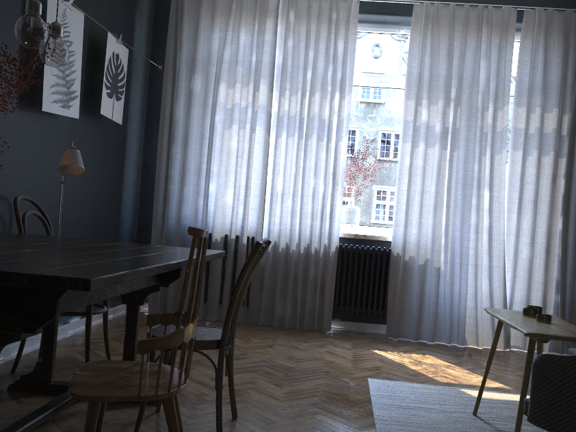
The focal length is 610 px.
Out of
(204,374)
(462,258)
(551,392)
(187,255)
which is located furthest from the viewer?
(462,258)

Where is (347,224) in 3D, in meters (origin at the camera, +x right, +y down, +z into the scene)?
(0.51, 0.07, 5.19)

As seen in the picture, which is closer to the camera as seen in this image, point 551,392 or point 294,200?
point 551,392

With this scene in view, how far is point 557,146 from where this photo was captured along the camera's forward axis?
487cm

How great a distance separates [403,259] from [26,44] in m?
3.50

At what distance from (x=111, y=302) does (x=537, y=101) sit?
3.83 m

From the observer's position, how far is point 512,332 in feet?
16.1

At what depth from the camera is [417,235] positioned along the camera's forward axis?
4986 millimetres

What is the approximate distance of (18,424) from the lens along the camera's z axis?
226 cm

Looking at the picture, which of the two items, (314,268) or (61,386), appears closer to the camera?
(61,386)

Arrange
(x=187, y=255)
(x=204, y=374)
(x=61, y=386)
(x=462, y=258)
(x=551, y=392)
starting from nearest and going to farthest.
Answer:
(x=551, y=392), (x=187, y=255), (x=61, y=386), (x=204, y=374), (x=462, y=258)

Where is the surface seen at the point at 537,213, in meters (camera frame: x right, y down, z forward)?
(2.01, -0.02, 4.87)

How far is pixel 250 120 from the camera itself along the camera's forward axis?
5178mm

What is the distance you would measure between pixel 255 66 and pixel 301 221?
136cm

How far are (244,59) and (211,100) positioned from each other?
1.46 feet

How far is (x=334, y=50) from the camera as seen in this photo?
198 inches

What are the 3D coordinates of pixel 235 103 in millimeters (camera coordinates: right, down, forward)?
(-443, -957, 5183)

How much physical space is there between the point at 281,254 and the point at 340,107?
1311mm

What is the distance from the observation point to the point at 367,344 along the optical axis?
4.63m

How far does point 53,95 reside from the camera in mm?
3542

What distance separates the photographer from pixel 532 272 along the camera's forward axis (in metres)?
4.86

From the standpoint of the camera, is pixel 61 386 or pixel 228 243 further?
pixel 228 243

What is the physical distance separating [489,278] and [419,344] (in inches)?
30.4
